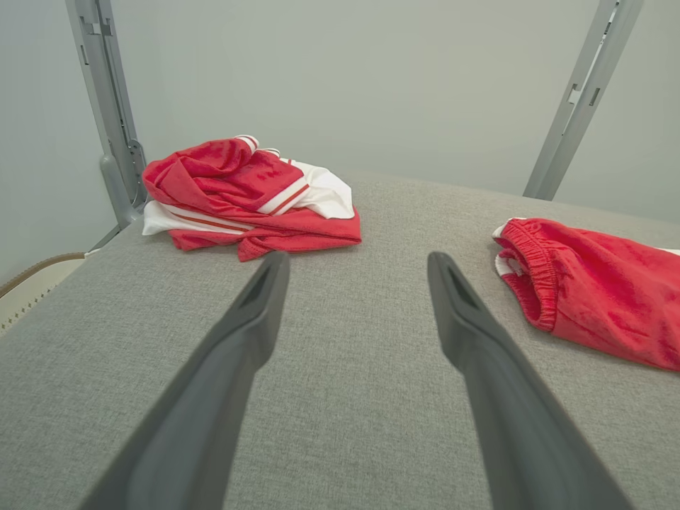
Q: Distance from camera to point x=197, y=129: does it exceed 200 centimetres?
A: Nope.
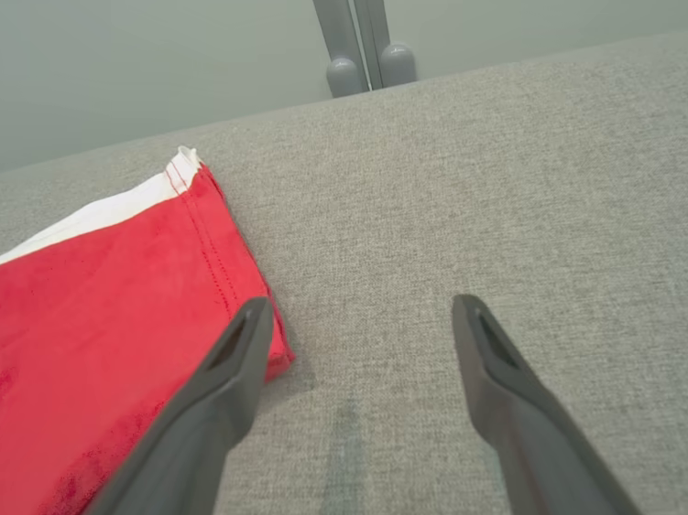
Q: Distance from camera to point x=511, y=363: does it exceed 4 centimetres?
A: Yep.
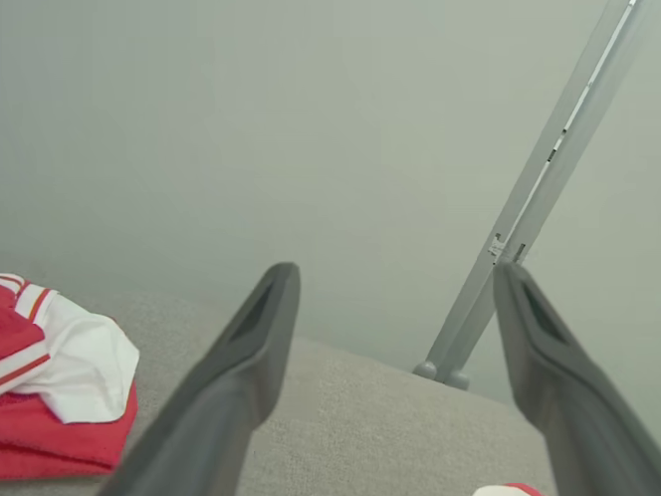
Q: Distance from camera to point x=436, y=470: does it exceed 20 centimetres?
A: Yep.
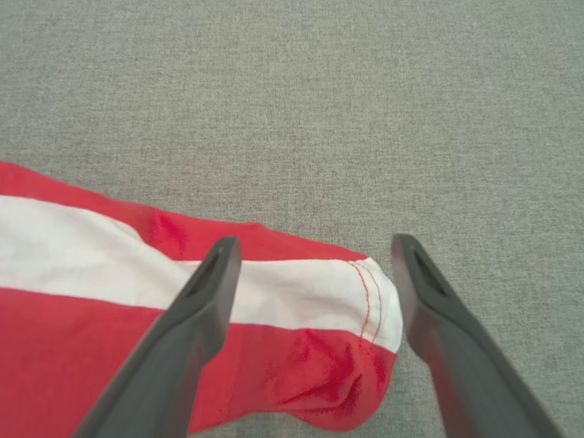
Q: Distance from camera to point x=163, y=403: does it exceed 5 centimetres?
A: Yep.
